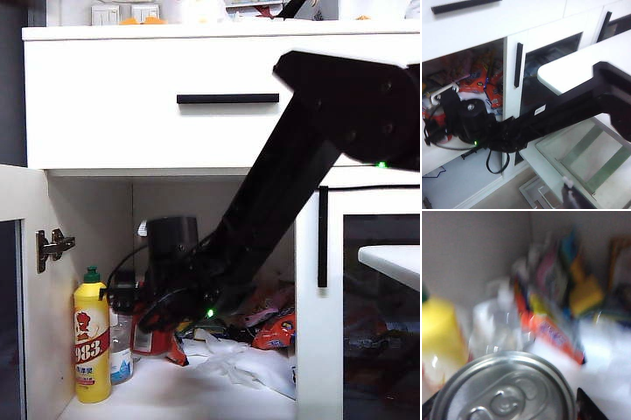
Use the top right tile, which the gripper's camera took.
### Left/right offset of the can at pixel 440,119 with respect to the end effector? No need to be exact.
15 centimeters left

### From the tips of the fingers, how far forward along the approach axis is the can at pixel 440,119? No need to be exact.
35 centimeters

